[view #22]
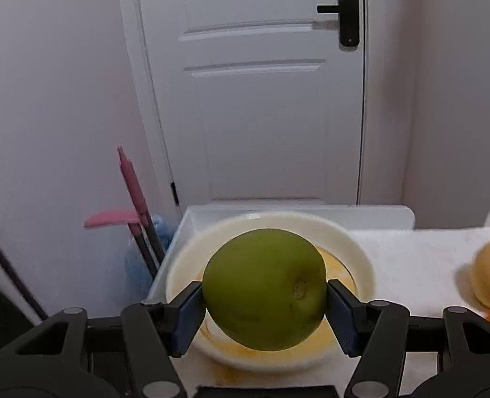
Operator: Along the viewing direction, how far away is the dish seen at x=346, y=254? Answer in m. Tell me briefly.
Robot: Looks like 0.358 metres.
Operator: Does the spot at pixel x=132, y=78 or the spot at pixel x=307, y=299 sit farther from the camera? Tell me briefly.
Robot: The more distant is the spot at pixel x=132, y=78.
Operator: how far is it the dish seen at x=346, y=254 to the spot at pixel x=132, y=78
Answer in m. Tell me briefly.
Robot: Looks like 1.104 metres.
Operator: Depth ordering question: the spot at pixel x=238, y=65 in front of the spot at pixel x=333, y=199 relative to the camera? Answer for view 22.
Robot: yes
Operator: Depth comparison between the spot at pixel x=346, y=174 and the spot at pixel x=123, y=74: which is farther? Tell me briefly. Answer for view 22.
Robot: The more distant is the spot at pixel x=346, y=174.
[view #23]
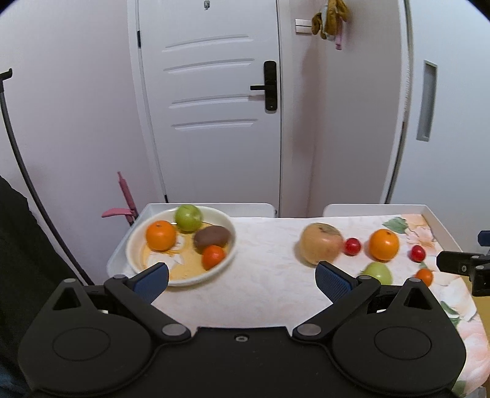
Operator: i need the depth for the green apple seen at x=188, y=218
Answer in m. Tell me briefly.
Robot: About 0.416 metres.
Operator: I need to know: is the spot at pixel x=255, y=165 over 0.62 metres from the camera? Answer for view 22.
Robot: yes
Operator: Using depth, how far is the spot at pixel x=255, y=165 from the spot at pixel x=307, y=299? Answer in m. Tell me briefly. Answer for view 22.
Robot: My estimate is 1.244 metres.
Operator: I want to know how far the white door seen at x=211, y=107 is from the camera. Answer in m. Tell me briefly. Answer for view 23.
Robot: It's about 1.151 metres away.
